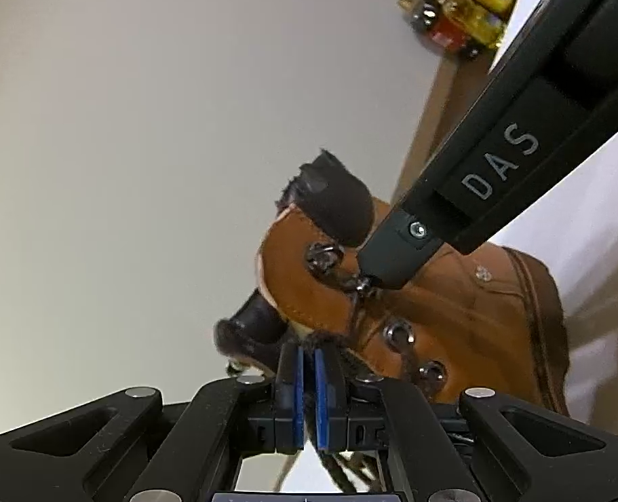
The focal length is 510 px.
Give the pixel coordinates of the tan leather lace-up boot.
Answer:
(446,321)

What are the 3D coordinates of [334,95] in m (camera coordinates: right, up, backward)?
(0.091, 0.557, -1.767)

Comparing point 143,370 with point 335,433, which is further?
point 143,370

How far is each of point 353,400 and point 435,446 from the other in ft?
0.107

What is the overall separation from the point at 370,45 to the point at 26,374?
1790 mm

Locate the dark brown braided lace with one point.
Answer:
[342, 471]

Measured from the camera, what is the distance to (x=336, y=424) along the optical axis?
9.9 centimetres

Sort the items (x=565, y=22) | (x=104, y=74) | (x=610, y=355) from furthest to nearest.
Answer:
(x=104, y=74), (x=610, y=355), (x=565, y=22)

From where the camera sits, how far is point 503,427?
7.9cm

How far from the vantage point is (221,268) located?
5.872 feet

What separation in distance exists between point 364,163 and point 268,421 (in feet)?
5.871

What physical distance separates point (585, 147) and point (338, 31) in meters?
1.803

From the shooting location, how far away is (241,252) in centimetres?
179.5

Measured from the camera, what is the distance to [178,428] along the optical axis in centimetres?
8.2

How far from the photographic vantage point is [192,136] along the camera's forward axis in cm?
168.3

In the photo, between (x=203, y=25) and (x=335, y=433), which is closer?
(x=335, y=433)

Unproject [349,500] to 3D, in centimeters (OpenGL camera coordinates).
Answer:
(0.5, -3.4, -6.3)

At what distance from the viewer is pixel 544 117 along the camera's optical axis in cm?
10.1

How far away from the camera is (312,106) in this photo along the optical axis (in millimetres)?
1758
